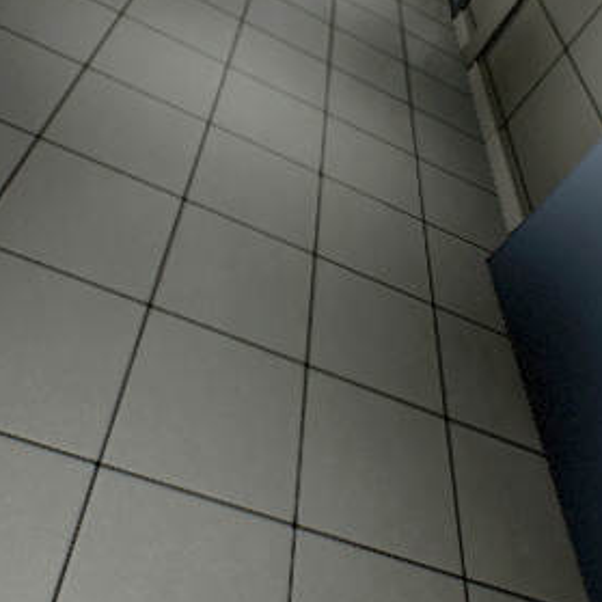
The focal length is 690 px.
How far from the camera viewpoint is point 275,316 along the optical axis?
217 centimetres

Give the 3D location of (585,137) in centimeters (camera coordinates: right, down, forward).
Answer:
(125, -73, 295)

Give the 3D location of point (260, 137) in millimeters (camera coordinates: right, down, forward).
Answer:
(-166, -681, 2768)

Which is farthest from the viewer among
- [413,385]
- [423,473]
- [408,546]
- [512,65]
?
[512,65]

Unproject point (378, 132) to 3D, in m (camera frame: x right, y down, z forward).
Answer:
(0.38, -0.83, 3.27)

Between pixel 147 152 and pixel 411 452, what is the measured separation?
1.32m

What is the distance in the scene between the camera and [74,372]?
173 cm

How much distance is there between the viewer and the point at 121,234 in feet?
6.84

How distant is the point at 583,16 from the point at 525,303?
1.69 metres

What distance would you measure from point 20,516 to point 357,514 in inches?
32.6

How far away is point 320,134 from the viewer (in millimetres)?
3005

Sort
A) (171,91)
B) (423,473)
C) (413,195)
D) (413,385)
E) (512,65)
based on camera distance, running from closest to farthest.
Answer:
(423,473)
(413,385)
(171,91)
(413,195)
(512,65)

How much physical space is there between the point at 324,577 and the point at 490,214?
6.80 feet

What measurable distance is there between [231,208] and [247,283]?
1.12 ft

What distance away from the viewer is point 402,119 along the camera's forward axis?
3.49 m

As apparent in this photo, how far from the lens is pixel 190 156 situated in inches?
97.6

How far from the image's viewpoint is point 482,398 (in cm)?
240

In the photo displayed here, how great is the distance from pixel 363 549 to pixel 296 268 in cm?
93

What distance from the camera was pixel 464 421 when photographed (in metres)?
2.28

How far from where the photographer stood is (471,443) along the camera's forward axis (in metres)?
2.23

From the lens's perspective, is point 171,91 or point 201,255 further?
point 171,91

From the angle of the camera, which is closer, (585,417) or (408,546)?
(408,546)

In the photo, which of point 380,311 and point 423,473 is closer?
point 423,473
